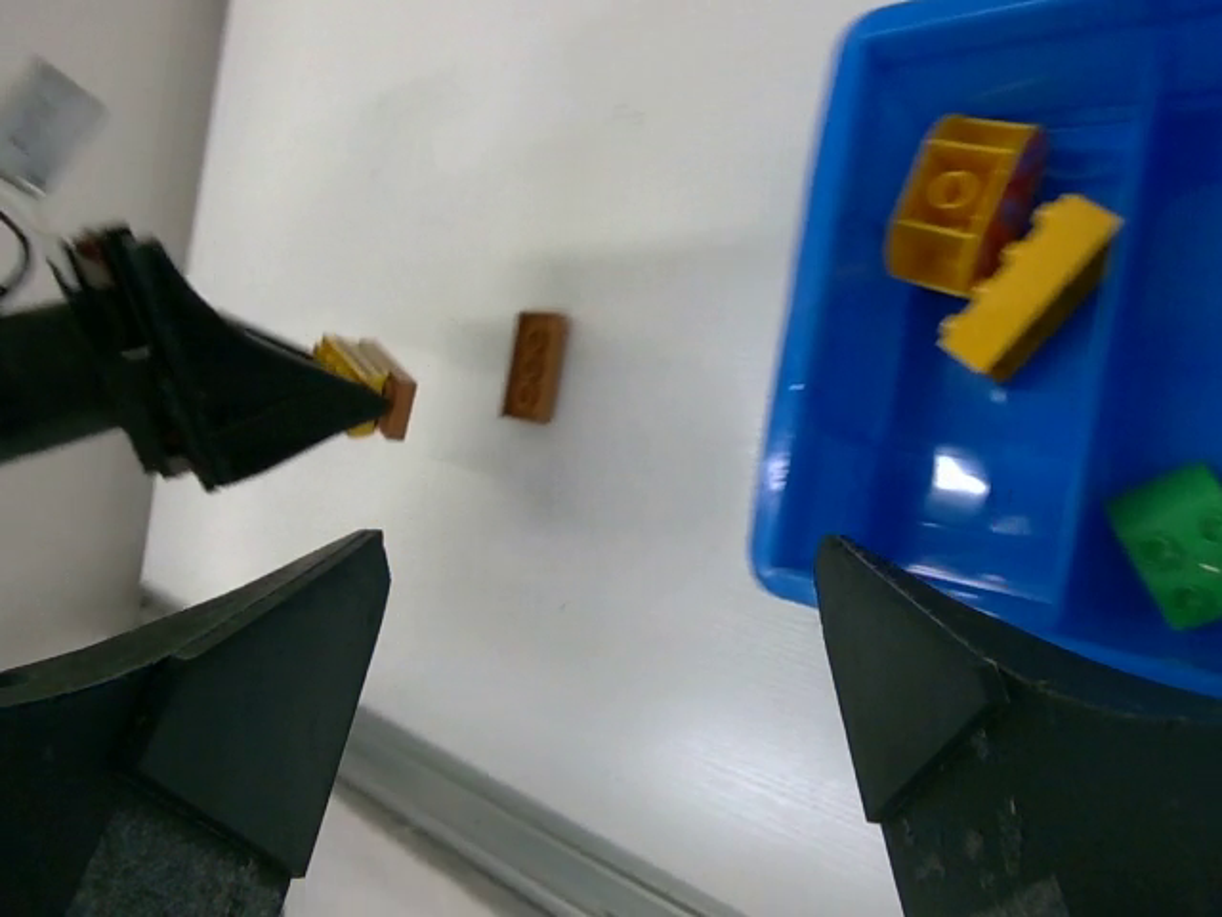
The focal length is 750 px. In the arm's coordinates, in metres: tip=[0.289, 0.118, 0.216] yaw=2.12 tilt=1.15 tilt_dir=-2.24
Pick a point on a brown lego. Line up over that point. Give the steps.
Brown lego: pixel (537, 363)
Going straight down, the gripper lands at: (912, 564)
Gap right in the image ≈ -0.199 m
Gap up in the image ≈ 0.115 m
Image right, in the arm's axes = (cos(yaw), sin(yaw)) = (cos(2.12), sin(2.12)) = (-0.522, 0.853)
Image up, in the arm's axes = (-sin(yaw), cos(yaw)) = (-0.853, -0.522)
Move = gap right × image right + gap up × image up = -0.199 × (-0.522, 0.853) + 0.115 × (-0.853, -0.522) = (0.006, -0.230) m
Target = tip + move = (0.289, 0.118) + (0.006, -0.230) = (0.295, -0.112) m
Length of the move = √(0.006² + (-0.230)²) = 0.230 m
Lined up before moving (within 0.02 m)? 0.230 ≥ 0.02, so no
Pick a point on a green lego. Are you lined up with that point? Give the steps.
Green lego: pixel (1169, 520)
Going straight down, the gripper lands at: (912, 564)
Gap right in the image ≈ 0.088 m
Gap up in the image ≈ 0.013 m
Image right, in the arm's axes = (cos(yaw), sin(yaw)) = (cos(2.12), sin(2.12)) = (-0.522, 0.853)
Image up, in the arm's axes = (-sin(yaw), cos(yaw)) = (-0.853, -0.522)
Move = gap right × image right + gap up × image up = 0.088 × (-0.522, 0.853) + 0.013 × (-0.853, -0.522) = (-0.057, 0.068) m
Target = tip + move = (0.289, 0.118) + (-0.057, 0.068) = (0.232, 0.186) m
Length of the move = √((-0.057)² + 0.068²) = 0.089 m
Lined up (within 0.02 m)? 0.089 ≥ 0.02, so no
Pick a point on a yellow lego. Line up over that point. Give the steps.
Yellow lego: pixel (1051, 272)
Going straight down, the gripper lands at: (912, 564)
Gap right in the image ≈ 0.063 m
Gap up in the image ≈ 0.096 m
Image right, in the arm's axes = (cos(yaw), sin(yaw)) = (cos(2.12), sin(2.12)) = (-0.522, 0.853)
Image up, in the arm's axes = (-sin(yaw), cos(yaw)) = (-0.853, -0.522)
Move = gap right × image right + gap up × image up = 0.063 × (-0.522, 0.853) + 0.096 × (-0.853, -0.522) = (-0.115, 0.004) m
Target = tip + move = (0.289, 0.118) + (-0.115, 0.004) = (0.174, 0.122) m
Length of the move = √((-0.115)² + 0.004²) = 0.115 m
Lined up before moving (within 0.02 m)? 0.115 ≥ 0.02, so no
